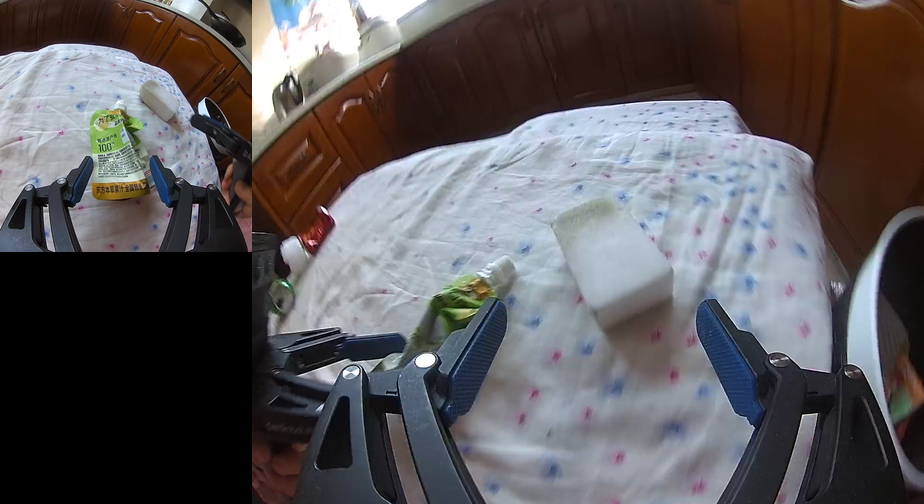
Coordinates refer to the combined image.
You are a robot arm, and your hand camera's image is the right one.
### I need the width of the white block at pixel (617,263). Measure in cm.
5 cm

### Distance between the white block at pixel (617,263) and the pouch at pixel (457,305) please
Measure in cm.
11 cm

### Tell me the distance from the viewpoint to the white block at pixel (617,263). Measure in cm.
16 cm

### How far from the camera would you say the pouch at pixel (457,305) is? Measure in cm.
17 cm

